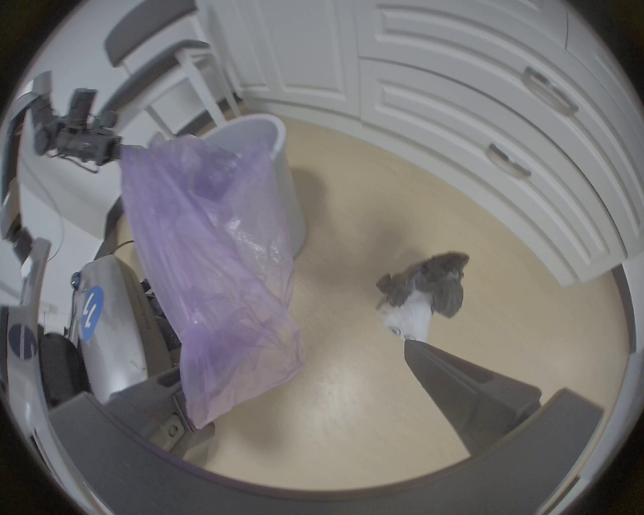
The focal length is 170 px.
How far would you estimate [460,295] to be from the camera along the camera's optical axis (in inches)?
7.01

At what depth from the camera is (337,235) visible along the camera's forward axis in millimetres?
399

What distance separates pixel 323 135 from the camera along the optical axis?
0.544 meters

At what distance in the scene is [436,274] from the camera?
0.646ft

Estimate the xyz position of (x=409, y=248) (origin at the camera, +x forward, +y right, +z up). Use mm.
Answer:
(363, 195, 19)

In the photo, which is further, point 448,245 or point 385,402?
point 448,245

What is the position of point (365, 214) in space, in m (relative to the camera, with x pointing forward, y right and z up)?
(0.408, 0.105, 0.104)

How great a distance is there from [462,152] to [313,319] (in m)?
0.501

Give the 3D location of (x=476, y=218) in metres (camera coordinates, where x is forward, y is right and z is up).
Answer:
(0.360, 0.411, 0.104)

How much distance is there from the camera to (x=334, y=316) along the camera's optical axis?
332 mm

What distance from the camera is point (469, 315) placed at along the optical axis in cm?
29.1

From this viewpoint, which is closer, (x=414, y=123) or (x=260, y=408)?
(x=260, y=408)

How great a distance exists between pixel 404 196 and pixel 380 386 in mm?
435

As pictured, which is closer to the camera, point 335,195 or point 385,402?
point 385,402

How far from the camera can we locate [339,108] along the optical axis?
17.63 inches

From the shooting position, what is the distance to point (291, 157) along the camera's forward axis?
516mm

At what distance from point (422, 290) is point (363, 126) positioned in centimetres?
51.9

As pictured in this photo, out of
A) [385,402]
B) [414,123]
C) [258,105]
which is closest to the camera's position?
[385,402]

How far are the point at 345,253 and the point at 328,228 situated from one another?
7.6 centimetres

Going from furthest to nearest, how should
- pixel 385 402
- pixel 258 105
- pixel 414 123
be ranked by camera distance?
pixel 258 105, pixel 414 123, pixel 385 402

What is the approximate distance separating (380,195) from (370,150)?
192mm

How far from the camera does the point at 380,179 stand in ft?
1.446

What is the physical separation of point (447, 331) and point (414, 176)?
0.406 m
